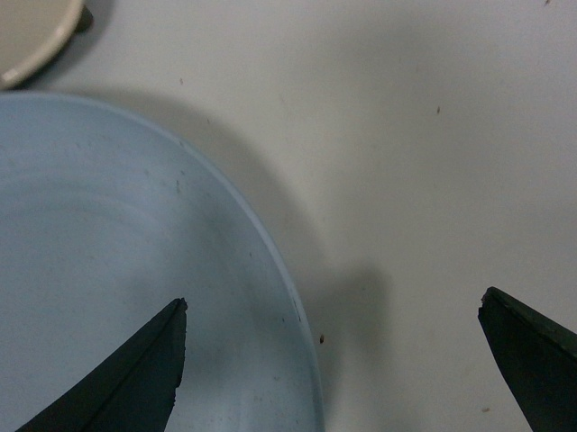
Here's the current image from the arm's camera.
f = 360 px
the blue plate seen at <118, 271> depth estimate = 5.6 inches
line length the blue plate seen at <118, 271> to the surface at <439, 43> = 6.7 inches
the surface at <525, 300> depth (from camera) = 5.3 inches
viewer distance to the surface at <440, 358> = 5.3 inches
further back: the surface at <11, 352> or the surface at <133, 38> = the surface at <133, 38>
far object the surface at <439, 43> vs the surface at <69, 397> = the surface at <439, 43>
